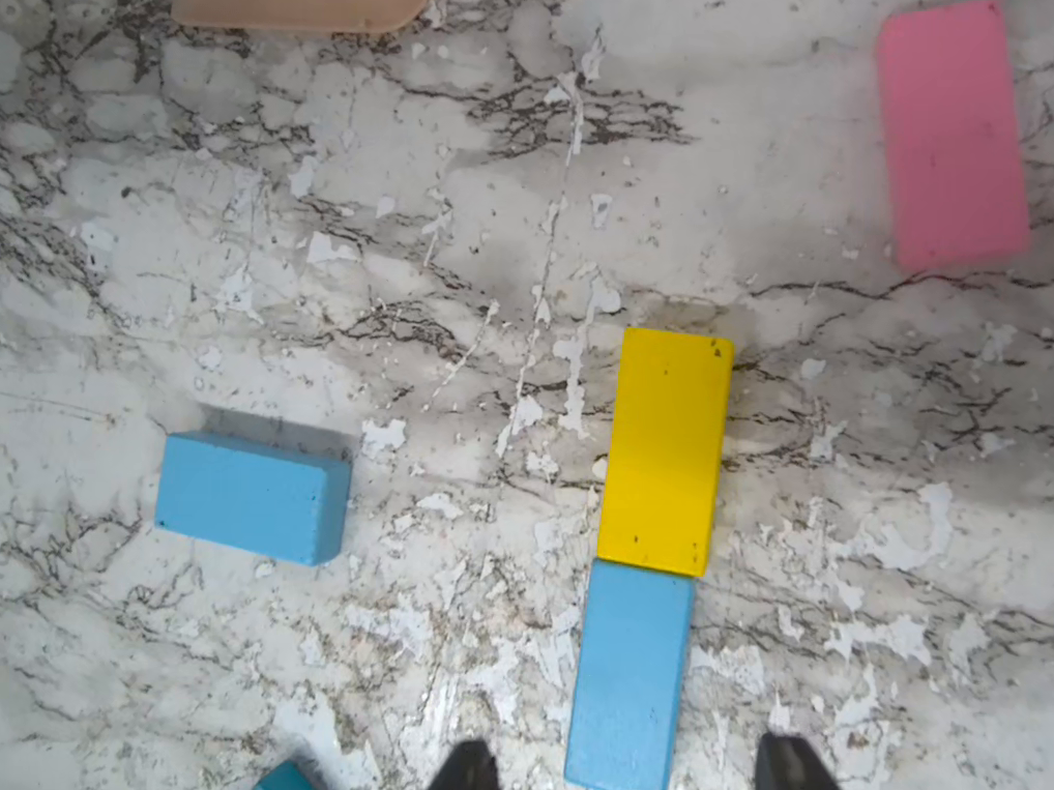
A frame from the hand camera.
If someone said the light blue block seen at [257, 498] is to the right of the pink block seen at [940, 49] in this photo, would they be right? no
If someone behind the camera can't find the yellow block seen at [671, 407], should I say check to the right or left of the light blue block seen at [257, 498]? right
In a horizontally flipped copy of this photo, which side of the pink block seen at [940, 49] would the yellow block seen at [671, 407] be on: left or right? right
